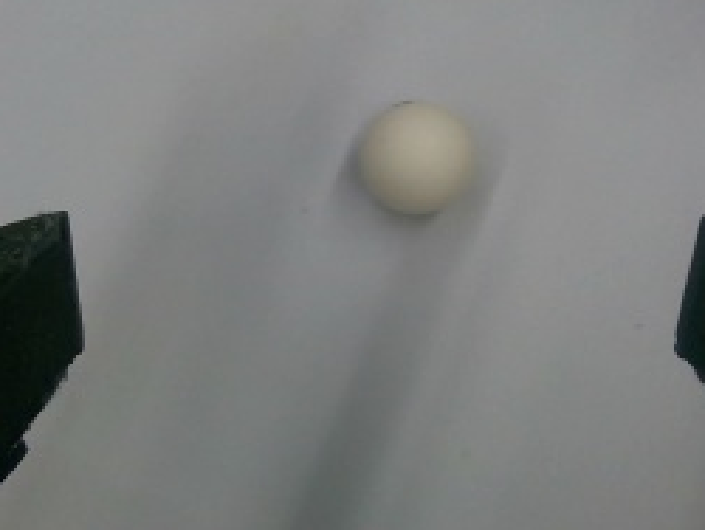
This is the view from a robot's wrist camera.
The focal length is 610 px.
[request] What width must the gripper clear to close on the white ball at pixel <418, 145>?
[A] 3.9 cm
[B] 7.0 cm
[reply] A
